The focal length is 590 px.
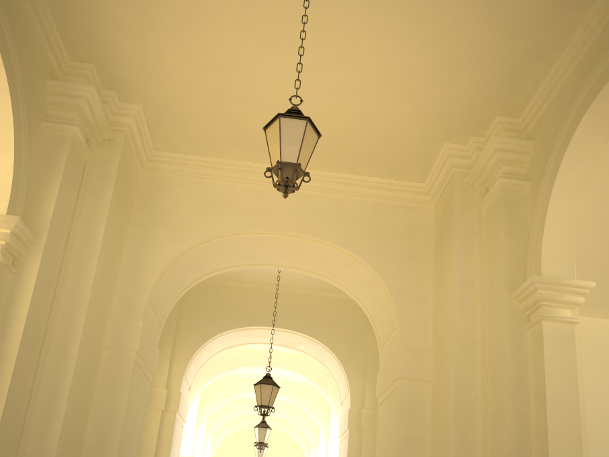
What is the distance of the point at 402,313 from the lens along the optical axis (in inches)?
329

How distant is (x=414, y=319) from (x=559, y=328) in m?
2.47

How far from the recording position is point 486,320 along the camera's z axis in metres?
7.10

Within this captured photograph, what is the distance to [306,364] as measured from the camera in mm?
17725

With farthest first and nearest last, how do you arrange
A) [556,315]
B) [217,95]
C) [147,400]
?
[147,400], [217,95], [556,315]

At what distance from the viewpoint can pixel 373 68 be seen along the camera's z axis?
7.22 m

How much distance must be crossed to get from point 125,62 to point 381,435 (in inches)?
240

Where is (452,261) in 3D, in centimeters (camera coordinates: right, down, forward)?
(194, 43, 777)

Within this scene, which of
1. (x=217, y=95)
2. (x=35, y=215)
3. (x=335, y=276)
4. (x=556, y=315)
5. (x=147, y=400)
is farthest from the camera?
(x=335, y=276)

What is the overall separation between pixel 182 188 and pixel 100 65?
6.82 feet

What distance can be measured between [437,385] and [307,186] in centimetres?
352

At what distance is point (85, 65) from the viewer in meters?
7.55

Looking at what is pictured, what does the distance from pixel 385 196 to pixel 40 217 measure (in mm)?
4870

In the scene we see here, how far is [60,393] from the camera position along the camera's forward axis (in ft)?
21.3

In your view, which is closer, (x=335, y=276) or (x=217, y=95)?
(x=217, y=95)

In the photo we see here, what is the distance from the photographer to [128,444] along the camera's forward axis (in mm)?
7746

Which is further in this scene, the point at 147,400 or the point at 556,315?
the point at 147,400

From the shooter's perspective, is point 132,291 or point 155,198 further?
point 155,198

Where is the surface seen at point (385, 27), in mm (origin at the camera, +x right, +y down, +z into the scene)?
(864, -2092, 6698)

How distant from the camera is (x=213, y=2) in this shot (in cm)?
661

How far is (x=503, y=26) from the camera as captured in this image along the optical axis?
655cm

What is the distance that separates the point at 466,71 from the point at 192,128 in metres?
3.67

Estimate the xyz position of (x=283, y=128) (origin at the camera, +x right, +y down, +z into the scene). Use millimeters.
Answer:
(-171, -806, 5035)
